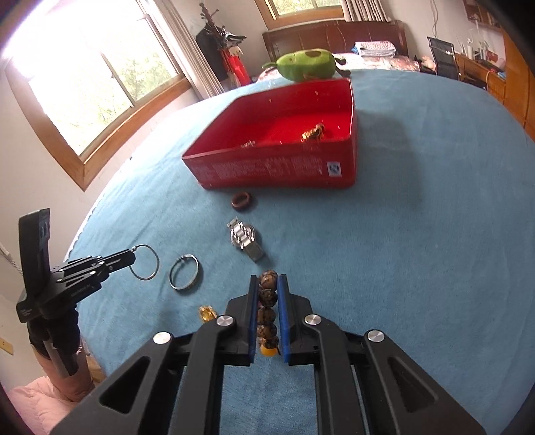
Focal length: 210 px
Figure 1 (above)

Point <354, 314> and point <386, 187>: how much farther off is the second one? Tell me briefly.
Looks like 5.7 cm.
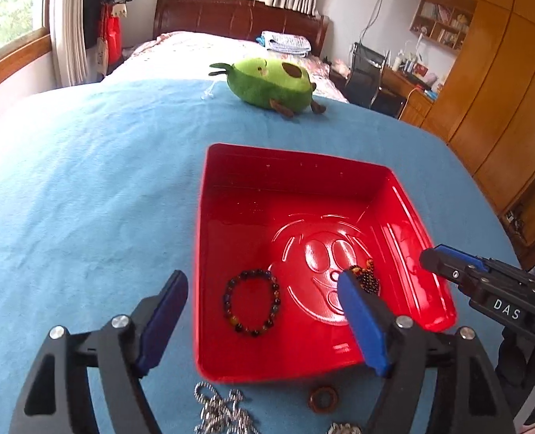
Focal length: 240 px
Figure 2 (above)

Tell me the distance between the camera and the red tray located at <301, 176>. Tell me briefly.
It's 29.6 cm away.
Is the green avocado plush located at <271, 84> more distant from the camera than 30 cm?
Yes.
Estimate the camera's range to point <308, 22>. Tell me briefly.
188.3 cm, roughly.
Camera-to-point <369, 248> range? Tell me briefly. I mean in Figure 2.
29.1 cm.
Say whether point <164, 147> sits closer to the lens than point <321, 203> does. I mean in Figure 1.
No.
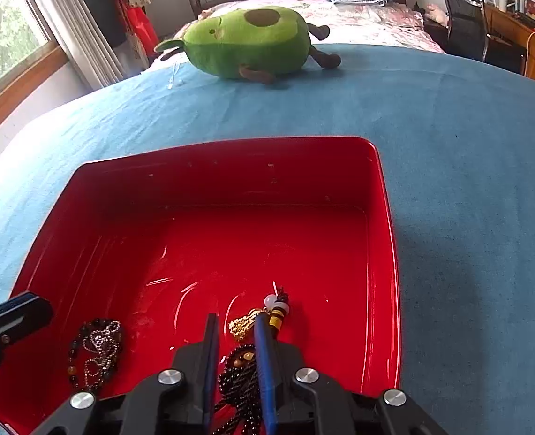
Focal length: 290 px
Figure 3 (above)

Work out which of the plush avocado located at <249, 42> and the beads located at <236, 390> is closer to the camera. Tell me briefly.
The closer one is the beads.
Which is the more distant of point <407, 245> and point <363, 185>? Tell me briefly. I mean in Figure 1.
point <363, 185>
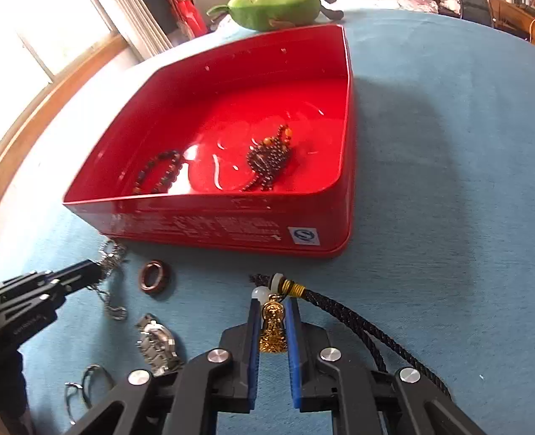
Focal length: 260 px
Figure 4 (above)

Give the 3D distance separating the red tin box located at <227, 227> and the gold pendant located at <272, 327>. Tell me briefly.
About 6.5 cm, straight-line.
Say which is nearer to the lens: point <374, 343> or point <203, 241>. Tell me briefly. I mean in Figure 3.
Point <374, 343> is closest.
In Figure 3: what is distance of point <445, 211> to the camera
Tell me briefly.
About 20.2 cm from the camera.
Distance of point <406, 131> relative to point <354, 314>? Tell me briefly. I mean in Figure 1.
Approximately 29.0 cm.
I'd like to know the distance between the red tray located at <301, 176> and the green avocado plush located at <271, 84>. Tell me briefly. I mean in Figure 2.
I get 22.8 cm.
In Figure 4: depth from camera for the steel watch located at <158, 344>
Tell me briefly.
Estimated at 14.6 cm.
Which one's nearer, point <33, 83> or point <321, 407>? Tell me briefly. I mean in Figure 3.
Point <321, 407> is nearer the lens.
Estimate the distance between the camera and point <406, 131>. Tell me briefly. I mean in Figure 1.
It's about 24.7 cm away.
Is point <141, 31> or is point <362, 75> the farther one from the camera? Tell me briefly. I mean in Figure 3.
Point <141, 31> is further away.
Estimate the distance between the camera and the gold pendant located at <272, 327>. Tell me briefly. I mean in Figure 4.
The gold pendant located at <272, 327> sits about 10.4 cm away.
